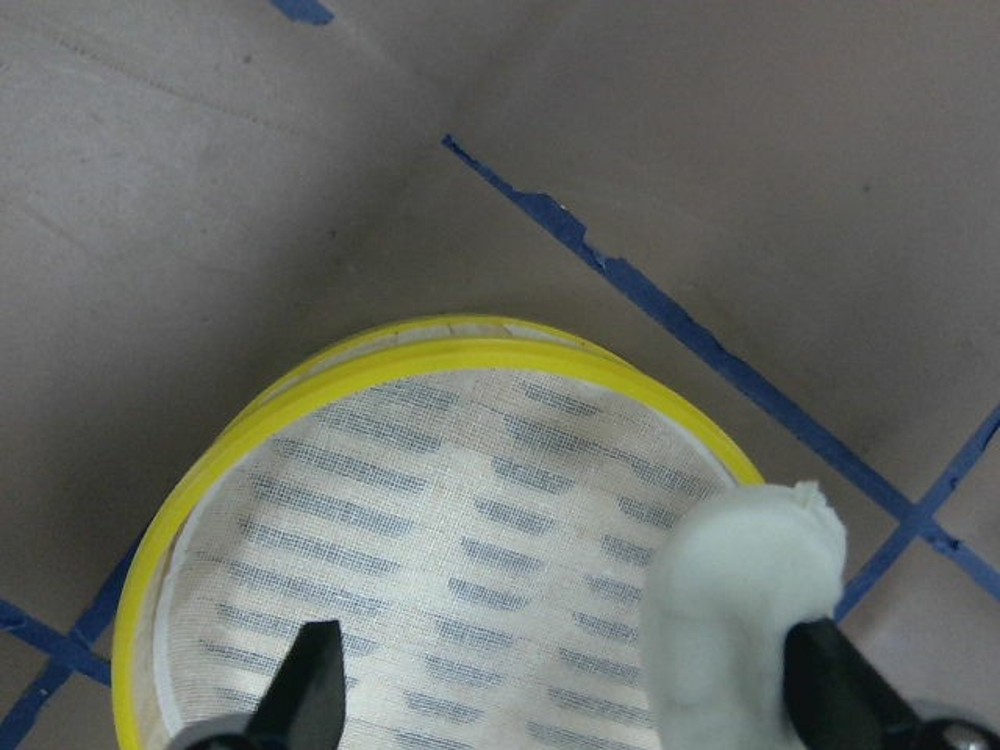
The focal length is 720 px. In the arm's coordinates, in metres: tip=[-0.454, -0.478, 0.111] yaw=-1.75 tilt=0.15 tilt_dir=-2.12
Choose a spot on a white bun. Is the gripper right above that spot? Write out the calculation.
White bun: pixel (742, 610)
Spot straight below the gripper: (504, 501)
Gap right in the picture ~ 0.046 m
Gap up in the picture ~ -0.002 m
Picture right, in the arm's axes = (cos(yaw), sin(yaw)) = (cos(-1.75), sin(-1.75)) = (-0.178, -0.984)
Picture up, in the arm's axes = (-sin(yaw), cos(yaw)) = (0.984, -0.178)
Move = gap right * picture right + gap up * picture up = 0.046 * (-0.178, -0.984) + (-0.002) * (0.984, -0.178) = (-0.010, -0.045) m
New position = tip + move = (-0.454, -0.478) + (-0.010, -0.045) = (-0.464, -0.523) m
Length of the move = sqrt((-0.010)**2 + (-0.045)**2) = 0.046 m
Lined up (within 0.02 m)? 0.046 >= 0.02, so no
